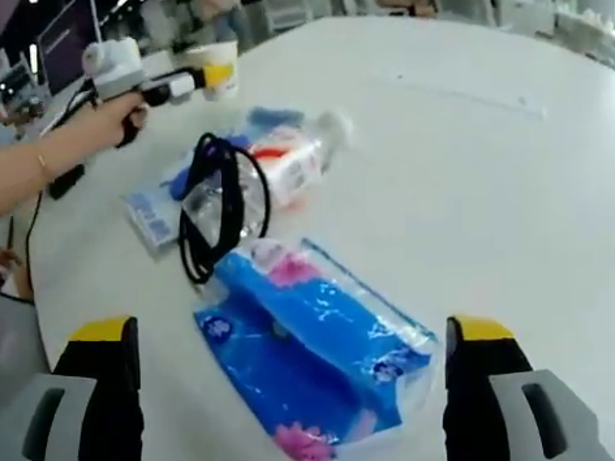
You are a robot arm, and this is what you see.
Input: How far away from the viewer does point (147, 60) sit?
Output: Looks like 141.6 cm.
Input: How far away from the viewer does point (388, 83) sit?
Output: Looks like 35.2 cm.
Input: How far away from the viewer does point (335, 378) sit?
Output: Looks like 12.1 cm.
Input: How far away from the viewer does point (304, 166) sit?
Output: Looks like 21.7 cm.
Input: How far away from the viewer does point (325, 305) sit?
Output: Looks like 16.1 cm.
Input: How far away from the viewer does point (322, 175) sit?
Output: Looks like 25.4 cm.
